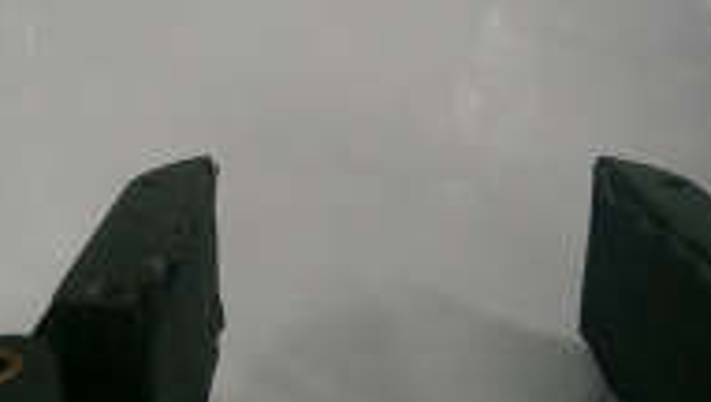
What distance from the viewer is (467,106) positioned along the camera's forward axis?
0.543 feet

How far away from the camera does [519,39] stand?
0.175m

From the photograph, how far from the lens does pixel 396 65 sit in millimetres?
174

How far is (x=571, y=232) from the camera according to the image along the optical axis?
14.3cm

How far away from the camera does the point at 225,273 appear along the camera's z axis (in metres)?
0.140

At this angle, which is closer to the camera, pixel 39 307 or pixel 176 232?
pixel 176 232

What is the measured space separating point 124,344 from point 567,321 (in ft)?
0.273

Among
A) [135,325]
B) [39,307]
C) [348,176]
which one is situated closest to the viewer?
[135,325]

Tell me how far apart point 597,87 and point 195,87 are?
0.082m

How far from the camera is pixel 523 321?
0.132 m

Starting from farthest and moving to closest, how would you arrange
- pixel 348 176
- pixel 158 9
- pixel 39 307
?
pixel 158 9, pixel 348 176, pixel 39 307

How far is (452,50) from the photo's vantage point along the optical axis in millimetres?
176

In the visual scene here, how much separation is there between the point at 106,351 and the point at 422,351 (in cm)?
7.0

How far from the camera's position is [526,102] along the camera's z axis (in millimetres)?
165

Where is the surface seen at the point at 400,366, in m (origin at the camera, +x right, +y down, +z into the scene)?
(0.007, 0.026, 0.128)

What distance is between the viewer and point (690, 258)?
75 mm

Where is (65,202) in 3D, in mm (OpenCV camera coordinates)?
(-54, 0, 149)

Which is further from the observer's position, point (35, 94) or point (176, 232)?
point (35, 94)

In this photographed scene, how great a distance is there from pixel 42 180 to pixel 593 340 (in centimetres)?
10.6

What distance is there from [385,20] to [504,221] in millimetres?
61

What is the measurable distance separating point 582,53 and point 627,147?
0.027m

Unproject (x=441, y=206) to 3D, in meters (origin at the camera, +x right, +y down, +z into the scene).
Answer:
(0.016, 0.001, 0.150)

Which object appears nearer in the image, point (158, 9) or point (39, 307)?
point (39, 307)
